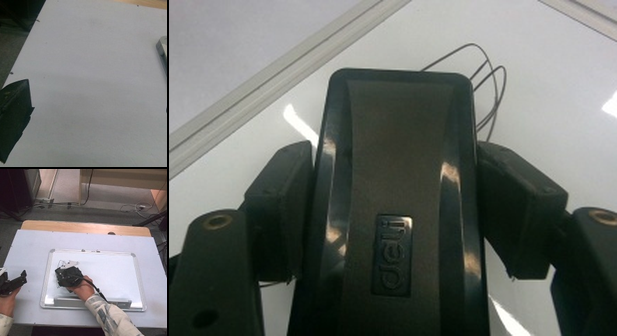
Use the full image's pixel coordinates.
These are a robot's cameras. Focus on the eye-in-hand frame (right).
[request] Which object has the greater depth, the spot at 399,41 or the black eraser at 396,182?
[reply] The spot at 399,41
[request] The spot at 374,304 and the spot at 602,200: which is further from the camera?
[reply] The spot at 602,200
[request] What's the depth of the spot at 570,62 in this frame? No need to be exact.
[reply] ~6 inches
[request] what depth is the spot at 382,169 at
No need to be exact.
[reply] ~3 inches
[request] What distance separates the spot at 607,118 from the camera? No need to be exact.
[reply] ~6 inches
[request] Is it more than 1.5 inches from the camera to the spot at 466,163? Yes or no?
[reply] Yes
